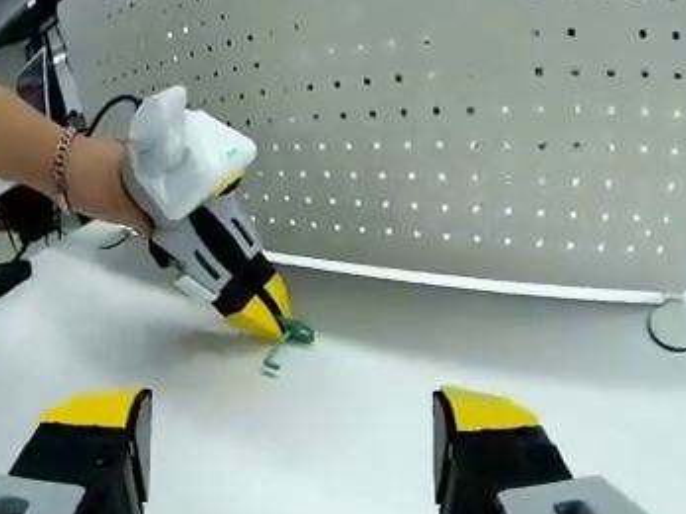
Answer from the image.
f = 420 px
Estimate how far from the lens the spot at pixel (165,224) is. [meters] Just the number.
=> 0.263
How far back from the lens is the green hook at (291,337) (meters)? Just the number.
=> 0.331
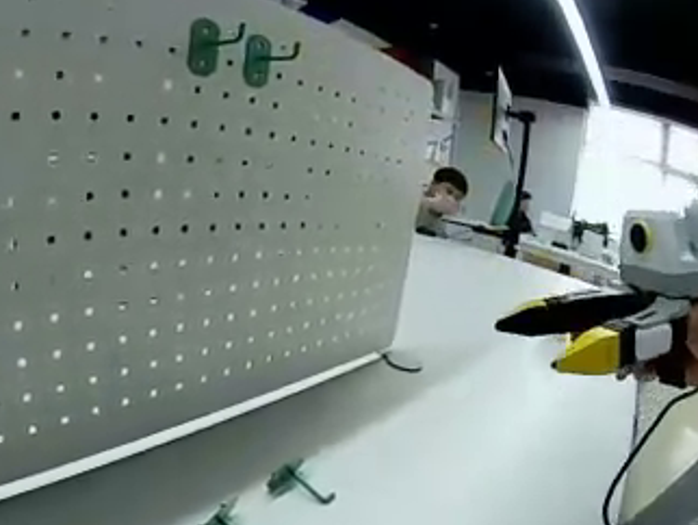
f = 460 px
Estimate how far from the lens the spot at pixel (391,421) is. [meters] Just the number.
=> 0.447
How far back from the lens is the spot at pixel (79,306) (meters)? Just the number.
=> 0.262
